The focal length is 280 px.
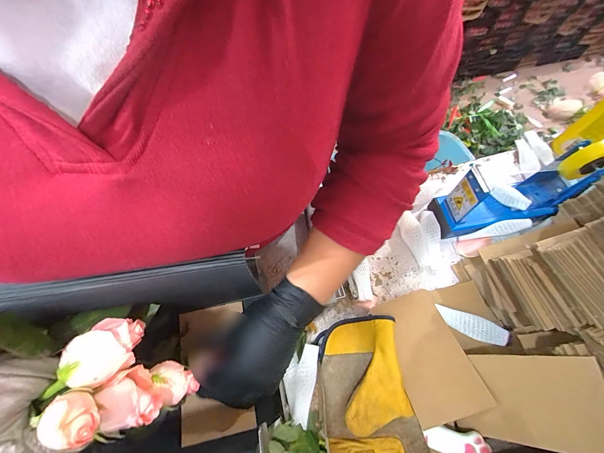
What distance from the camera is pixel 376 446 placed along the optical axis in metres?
0.29

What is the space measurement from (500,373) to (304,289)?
0.757 feet

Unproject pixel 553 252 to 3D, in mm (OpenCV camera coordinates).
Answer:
(232, 24, 255)

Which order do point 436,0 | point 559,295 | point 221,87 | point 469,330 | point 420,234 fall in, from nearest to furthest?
1. point 221,87
2. point 436,0
3. point 559,295
4. point 469,330
5. point 420,234

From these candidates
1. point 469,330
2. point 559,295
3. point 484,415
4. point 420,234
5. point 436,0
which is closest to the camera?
point 436,0

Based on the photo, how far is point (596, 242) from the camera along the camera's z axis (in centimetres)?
22.1

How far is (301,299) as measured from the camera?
268 mm

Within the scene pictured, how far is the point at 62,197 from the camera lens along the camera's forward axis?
0.14 m

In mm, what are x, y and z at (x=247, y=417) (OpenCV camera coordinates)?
(-61, 212, 306)

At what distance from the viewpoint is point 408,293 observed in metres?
0.40

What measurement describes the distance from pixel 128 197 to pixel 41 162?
0.132 feet

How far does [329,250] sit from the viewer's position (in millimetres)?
267

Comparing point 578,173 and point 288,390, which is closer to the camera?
point 288,390

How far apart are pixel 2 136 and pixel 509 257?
416 mm

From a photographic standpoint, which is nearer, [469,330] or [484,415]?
[484,415]

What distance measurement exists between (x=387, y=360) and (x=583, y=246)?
0.697 feet

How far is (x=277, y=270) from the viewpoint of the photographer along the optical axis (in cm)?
41.7

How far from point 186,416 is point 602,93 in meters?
1.04

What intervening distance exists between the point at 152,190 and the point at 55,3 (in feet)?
0.27

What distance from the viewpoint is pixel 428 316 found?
0.36 meters

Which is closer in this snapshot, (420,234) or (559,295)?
(559,295)

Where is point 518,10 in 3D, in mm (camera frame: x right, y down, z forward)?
(1417, -1414, 1805)

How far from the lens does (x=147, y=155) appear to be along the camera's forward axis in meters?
0.13
